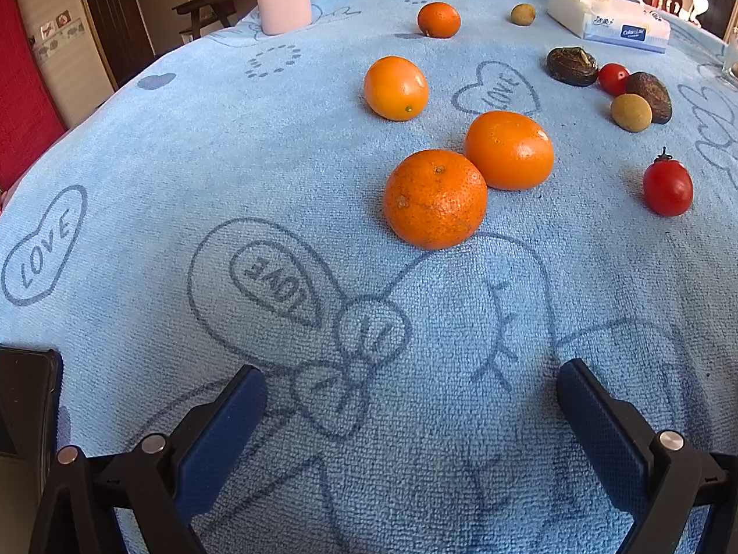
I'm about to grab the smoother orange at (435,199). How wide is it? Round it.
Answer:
about 4 cm
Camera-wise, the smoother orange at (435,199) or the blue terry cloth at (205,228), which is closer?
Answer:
the smoother orange
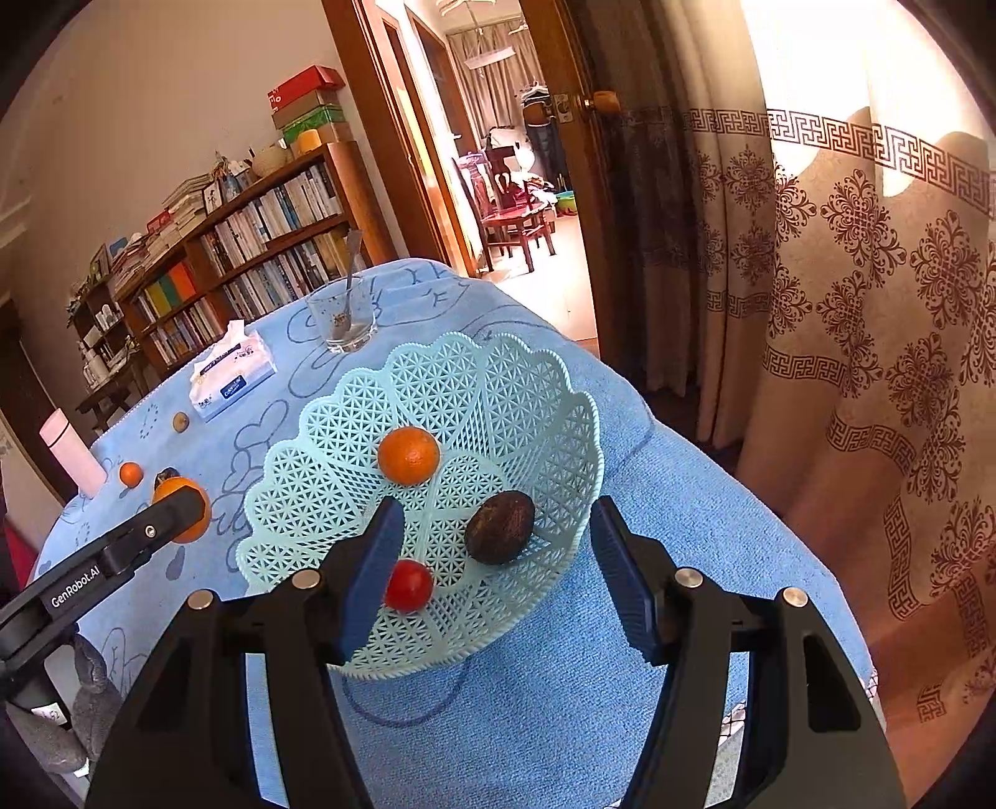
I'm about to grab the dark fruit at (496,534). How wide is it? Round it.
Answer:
about 4 cm
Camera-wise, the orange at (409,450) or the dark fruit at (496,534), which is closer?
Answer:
the dark fruit
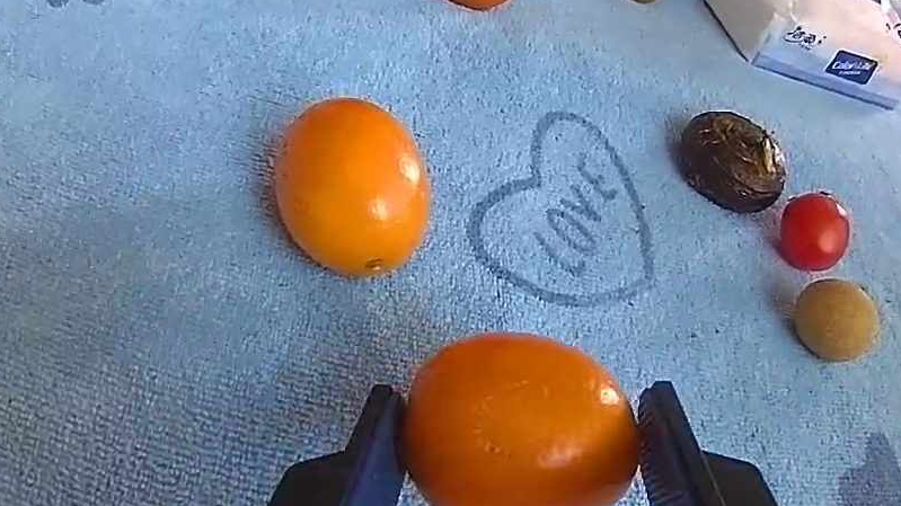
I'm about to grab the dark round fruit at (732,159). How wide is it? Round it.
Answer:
about 4 cm
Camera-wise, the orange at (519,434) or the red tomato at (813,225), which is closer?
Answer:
the orange
